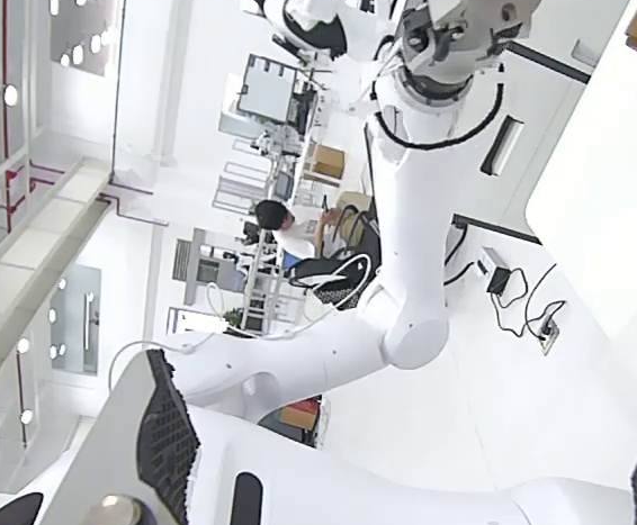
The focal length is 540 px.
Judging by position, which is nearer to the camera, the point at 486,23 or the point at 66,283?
the point at 486,23

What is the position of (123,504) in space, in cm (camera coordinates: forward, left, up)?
(8.2, 2.9, -3.5)

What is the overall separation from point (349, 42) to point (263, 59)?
235.8 cm

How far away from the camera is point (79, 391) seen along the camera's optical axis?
5.85 metres

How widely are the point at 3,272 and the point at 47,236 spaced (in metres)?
0.45

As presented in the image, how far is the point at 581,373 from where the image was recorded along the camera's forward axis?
1734 mm

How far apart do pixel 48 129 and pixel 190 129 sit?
1.31 metres

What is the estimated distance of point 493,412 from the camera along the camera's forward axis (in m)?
2.31

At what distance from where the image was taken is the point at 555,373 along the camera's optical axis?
6.193 feet

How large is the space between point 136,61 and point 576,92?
467.6 centimetres

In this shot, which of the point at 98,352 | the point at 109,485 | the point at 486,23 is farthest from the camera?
the point at 98,352

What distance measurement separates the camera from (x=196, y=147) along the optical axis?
17.313 ft

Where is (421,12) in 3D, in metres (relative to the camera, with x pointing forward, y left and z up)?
(0.388, -0.067, 0.174)

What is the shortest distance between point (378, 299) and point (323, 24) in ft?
5.50

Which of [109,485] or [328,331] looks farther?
[328,331]

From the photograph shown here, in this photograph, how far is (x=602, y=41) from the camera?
974 mm

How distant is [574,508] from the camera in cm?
45.7

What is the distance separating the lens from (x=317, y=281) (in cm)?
229.3

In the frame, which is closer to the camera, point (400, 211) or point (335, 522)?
point (335, 522)

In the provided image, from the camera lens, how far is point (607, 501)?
0.46 m

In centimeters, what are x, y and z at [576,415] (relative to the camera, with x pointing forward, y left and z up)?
(170.0, -85.5, -53.1)

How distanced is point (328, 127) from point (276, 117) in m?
0.49

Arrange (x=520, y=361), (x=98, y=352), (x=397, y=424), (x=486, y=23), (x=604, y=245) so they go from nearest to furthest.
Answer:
(x=486, y=23), (x=604, y=245), (x=520, y=361), (x=397, y=424), (x=98, y=352)
